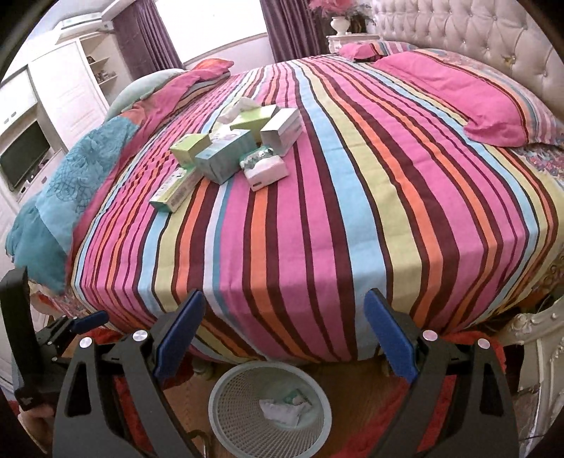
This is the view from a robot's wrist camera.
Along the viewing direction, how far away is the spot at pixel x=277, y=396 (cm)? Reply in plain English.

The z-distance from the camera to the spot at pixel x=277, y=396 is 47.2 cm.

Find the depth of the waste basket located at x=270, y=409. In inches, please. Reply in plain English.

The z-distance from the camera to the waste basket located at x=270, y=409 is 17.1 in.

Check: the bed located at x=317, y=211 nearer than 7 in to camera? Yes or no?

no

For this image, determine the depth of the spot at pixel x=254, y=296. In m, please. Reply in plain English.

Looking through the camera, the spot at pixel x=254, y=296 is about 0.205 m away.

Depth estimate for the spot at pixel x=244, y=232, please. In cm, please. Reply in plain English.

The distance from the camera to the spot at pixel x=244, y=232 is 23.5 cm.

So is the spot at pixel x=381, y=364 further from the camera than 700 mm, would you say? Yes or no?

no

